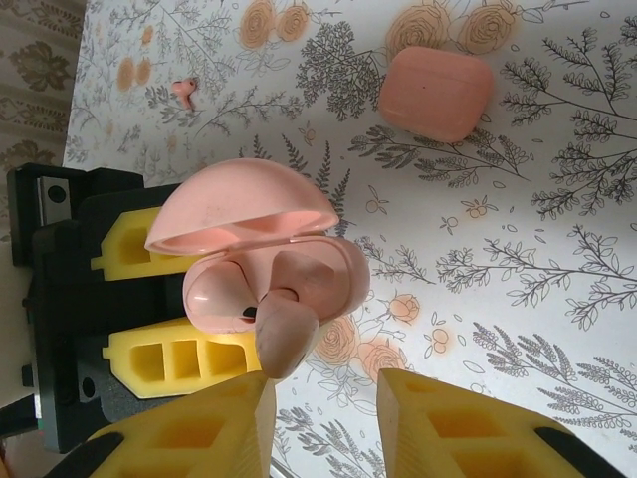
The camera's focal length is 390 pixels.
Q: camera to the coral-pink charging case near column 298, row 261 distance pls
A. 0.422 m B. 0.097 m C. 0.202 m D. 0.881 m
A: B
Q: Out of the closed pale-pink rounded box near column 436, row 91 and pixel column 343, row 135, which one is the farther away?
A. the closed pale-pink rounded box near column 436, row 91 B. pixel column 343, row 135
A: B
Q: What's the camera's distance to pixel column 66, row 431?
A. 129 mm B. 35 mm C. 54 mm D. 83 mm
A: A
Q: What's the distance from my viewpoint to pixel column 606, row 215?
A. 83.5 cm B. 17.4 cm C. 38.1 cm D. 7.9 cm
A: B
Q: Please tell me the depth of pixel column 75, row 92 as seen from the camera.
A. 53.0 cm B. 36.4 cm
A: A
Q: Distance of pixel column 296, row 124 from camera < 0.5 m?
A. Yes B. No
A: A
